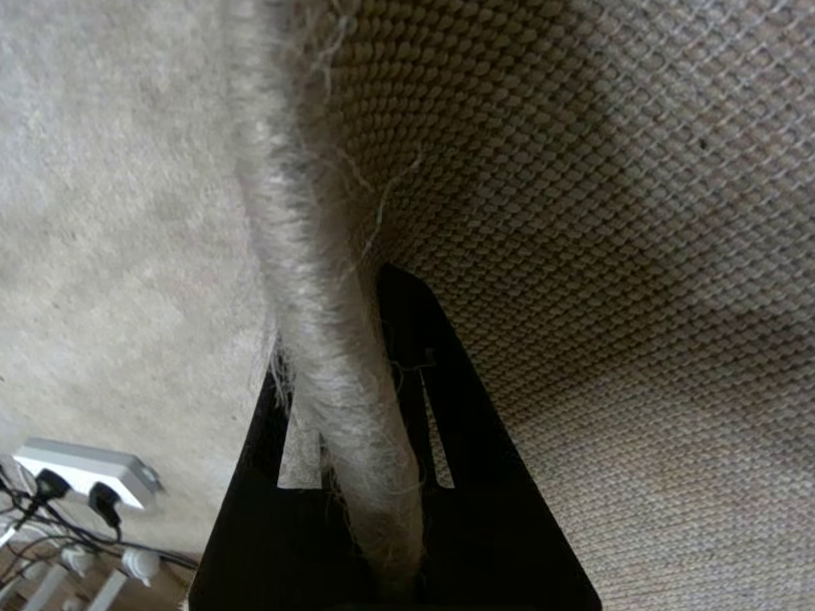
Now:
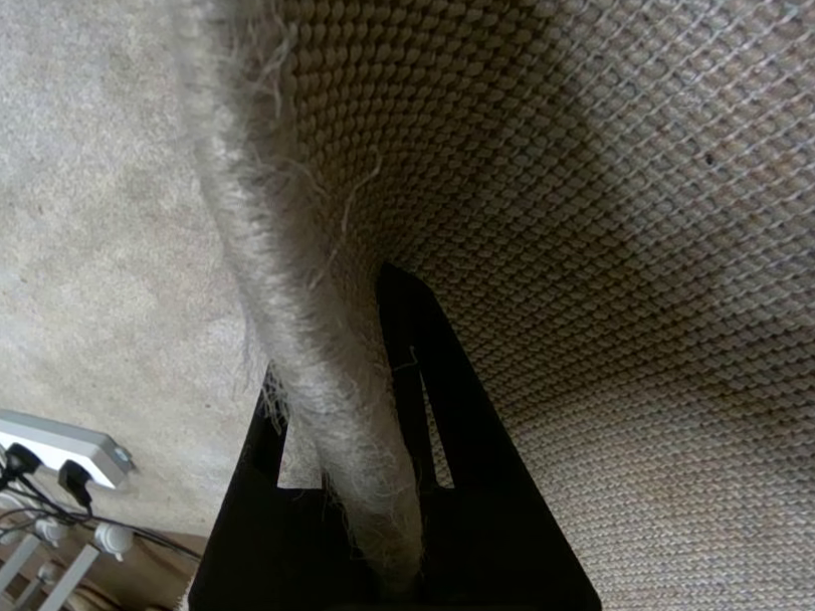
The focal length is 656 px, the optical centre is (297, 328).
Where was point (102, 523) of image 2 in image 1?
[128, 548]
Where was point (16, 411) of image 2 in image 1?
[45, 438]
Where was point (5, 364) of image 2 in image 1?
[35, 391]
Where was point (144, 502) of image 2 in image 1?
[170, 524]
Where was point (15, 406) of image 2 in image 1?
[44, 433]
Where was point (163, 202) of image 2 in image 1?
[189, 221]
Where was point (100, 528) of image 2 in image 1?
[127, 553]
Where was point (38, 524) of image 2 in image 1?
[64, 553]
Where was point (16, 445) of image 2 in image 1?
[46, 471]
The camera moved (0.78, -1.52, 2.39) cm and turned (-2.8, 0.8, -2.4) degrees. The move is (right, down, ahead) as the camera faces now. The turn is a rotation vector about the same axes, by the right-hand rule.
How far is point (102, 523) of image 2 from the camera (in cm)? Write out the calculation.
Same point in image 1: (128, 548)
Lens distortion: small
Corrected for the turn = (128, 548) rotated by (2.8, -0.8, 2.4) degrees = (112, 506)
Parallax in y = 506 - 523 = -17 px
Pixels from centre = 506 - 328 = 178 px
Depth = (focal length * move down - pixels from centre * move ahead) / parallax = (656 * (-1.52) - 178 * 2.39) / (-17) = (-997.12 - 425.42) / (-17) = -1422.54 / (-17) = 83.7 cm
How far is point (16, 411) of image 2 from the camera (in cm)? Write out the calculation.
Same point in image 1: (45, 438)
Lens distortion: small
Corrected for the turn = (45, 438) rotated by (2.8, -0.8, 2.4) degrees = (32, 395)
Parallax in x = 32 - 16 = 16 px
Pixels from centre = 32 - 297 = -265 px
Depth = (focal length * move right - pixels from centre * move ahead) / parallax = (656 * 0.78 - (-265) * 2.39) / 16 = (511.68 - (-633.35)) / 16 = 1145.03 / 16 = 71.6 cm
